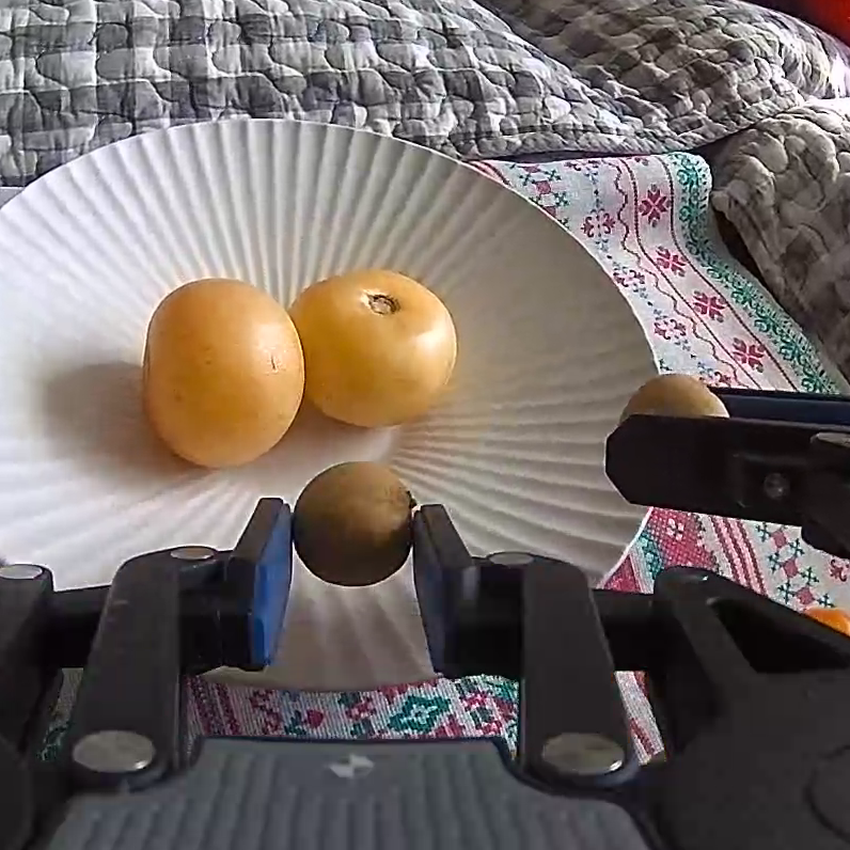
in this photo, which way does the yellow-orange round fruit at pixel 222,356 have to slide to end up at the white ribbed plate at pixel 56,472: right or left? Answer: Left
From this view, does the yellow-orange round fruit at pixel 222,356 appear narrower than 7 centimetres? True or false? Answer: True
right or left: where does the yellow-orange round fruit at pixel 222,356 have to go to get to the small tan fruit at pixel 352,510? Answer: Right
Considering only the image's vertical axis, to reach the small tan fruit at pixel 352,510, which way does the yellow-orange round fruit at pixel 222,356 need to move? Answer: Down
